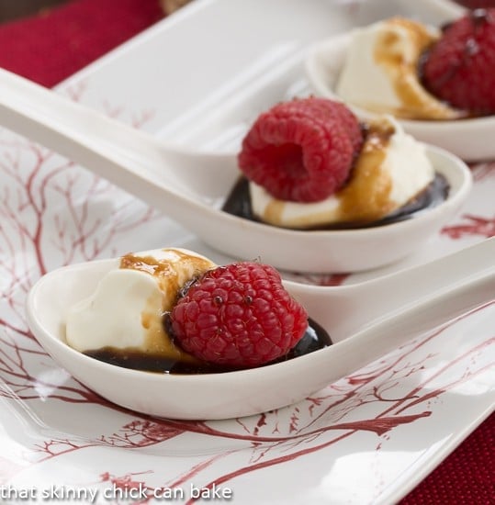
Seen from the camera, which is farther off, the mascarpone cream dollop seen at x=365, y=185 or the red raspberry seen at x=238, y=317? Reply in plain English.
Looks like the mascarpone cream dollop.

which one closer to camera, the surface at x=326, y=15 or the surface at x=0, y=306? Reply in plain English.
the surface at x=0, y=306

Which is further into the scene, the surface at x=462, y=338 or the surface at x=227, y=203? Reply in plain English.
The surface at x=227, y=203.

What's the 3D distance the surface at x=326, y=15 to the mascarpone cream dollop seen at x=365, y=185? Reply in plain English.
Close to 0.112 m.

